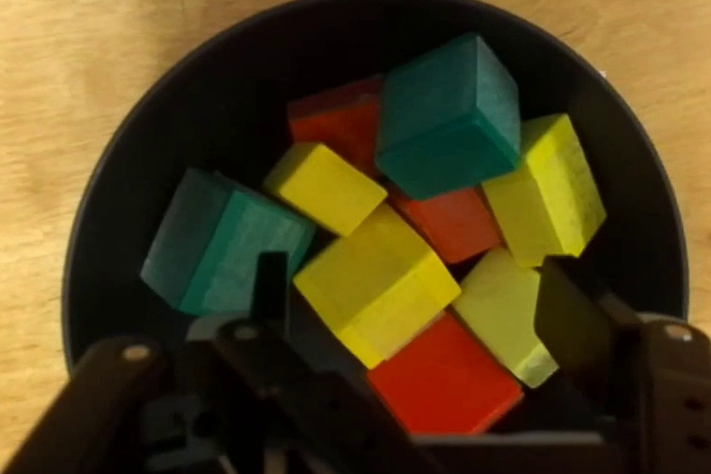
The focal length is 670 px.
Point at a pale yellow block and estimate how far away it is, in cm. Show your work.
Location: (317, 182)
Opposite edges: (282, 158), (364, 217)
Size in the image = √((364 - 282)² + (217 - 158)²) = 101 px
Actual size ≈ 3.1 cm
Depth = focal length · actual size / size in the image = 670 · 3.1 / 101 = 20.6 cm
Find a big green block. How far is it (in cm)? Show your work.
Location: (450, 113)
Opposite edges: (377, 148), (517, 91)
Size in the image = √((517 - 377)² + (148 - 91)²) = 151 px
Actual size ≈ 4.2 cm
Depth = focal length · actual size / size in the image = 670 · 4.2 / 151 = 18.6 cm
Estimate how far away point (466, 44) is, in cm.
18.0
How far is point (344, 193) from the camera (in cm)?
20.1
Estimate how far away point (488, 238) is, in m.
0.211
